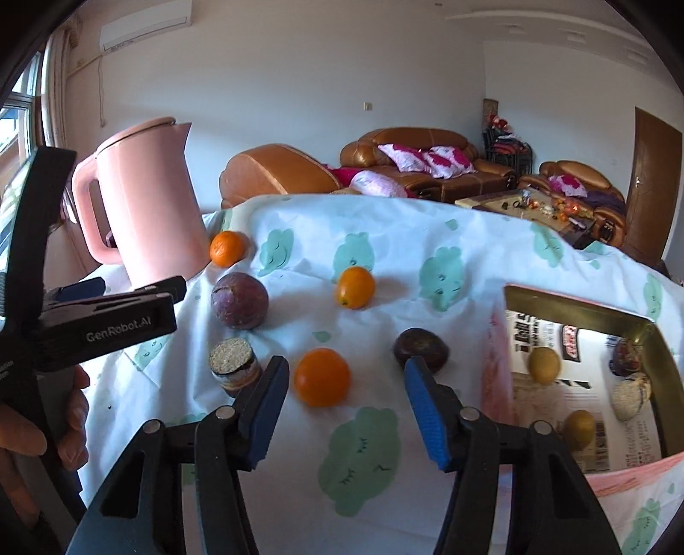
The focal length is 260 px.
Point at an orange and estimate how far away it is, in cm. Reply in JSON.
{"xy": [321, 372], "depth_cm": 15.1}
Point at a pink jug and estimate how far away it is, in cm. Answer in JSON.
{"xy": [160, 234], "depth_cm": 25.9}
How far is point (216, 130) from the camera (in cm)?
165.4
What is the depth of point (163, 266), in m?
0.28
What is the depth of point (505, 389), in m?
0.11
